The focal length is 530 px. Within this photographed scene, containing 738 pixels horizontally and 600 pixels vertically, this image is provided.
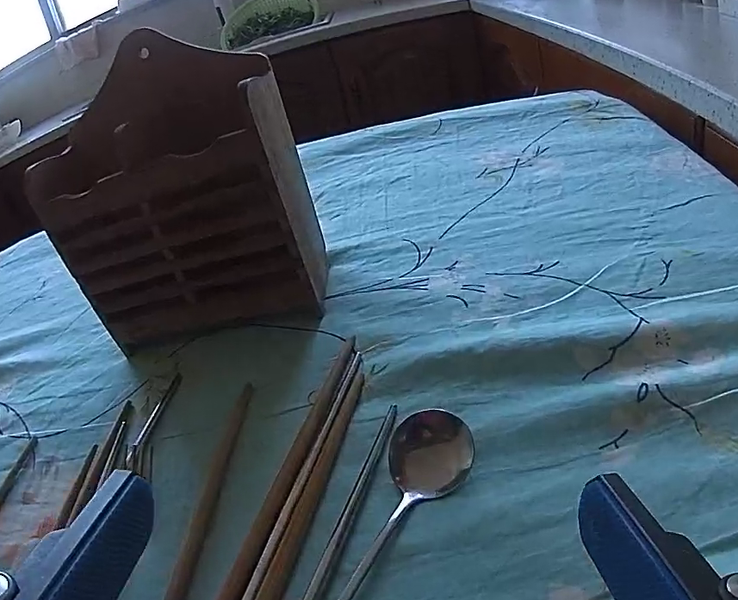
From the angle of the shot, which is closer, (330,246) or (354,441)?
(354,441)

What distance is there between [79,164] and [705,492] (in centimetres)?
34.6

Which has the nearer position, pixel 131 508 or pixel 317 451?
pixel 131 508

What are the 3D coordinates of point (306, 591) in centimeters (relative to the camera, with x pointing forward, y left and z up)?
(15.9, 2.1, -9.8)

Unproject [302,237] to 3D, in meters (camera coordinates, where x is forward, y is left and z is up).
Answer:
(0.276, 0.035, 0.033)

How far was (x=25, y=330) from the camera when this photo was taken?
368 millimetres

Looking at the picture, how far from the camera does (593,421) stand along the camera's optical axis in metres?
0.186

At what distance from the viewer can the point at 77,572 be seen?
0.071 meters

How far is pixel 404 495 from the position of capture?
183 millimetres

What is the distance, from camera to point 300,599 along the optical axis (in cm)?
15.8

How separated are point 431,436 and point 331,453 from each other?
0.132ft

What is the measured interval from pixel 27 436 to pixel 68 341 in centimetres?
9.1

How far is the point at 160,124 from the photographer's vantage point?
0.270 metres

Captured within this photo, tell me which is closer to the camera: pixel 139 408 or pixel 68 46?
pixel 139 408

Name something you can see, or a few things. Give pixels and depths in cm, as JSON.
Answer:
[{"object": "spoon", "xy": [426, 456], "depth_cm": 19.4}]

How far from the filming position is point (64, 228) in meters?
0.250

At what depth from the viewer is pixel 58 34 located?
5.050 feet

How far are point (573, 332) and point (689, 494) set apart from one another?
9.3 cm
